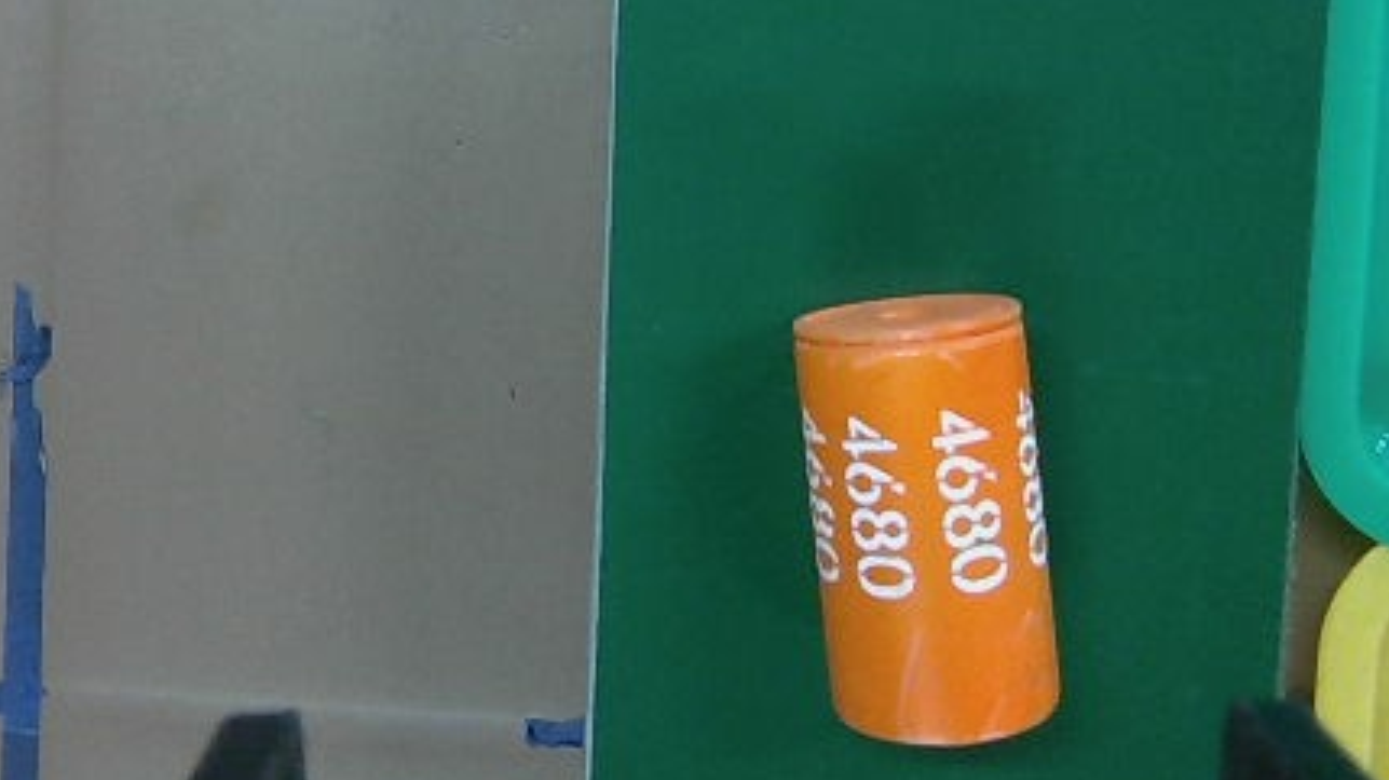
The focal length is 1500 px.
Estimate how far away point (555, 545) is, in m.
0.396
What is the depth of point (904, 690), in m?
0.300
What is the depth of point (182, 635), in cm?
40.3
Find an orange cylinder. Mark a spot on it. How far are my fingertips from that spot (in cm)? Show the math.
Where the fingertips would meet: pixel (758, 753), depth ≈ 16.0 cm
Orange cylinder: pixel (921, 445), depth ≈ 28.8 cm
Ahead = object depth - fingertip depth = 28.8 - 16.0 = 12.8 cm
Right of the fingertips ≈ 4.0 cm
Down from the fingertips ≈ -1.1 cm
Straight-line distance = √(ahead² + right² + down²) = √(12.8² + 4.0² + (-1.1)²) = 13.5 cm
